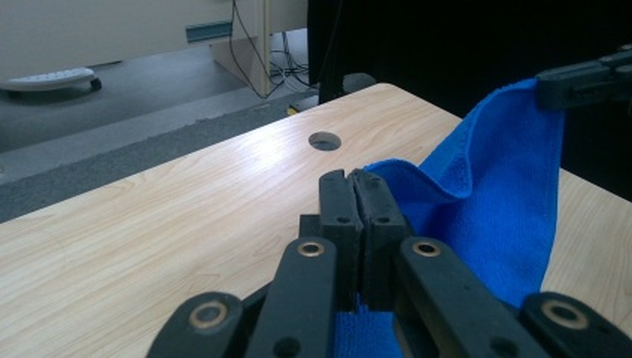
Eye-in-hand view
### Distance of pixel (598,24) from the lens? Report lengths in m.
Approx. 0.927 metres.

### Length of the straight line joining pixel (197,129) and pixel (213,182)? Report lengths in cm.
Approx. 116.5 centimetres.

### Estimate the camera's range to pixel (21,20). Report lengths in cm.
Approx. 99.2 centimetres.

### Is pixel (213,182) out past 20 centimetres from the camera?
Yes.

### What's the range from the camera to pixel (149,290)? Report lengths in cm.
Approx. 28.9 centimetres.

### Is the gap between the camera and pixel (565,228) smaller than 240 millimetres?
No.

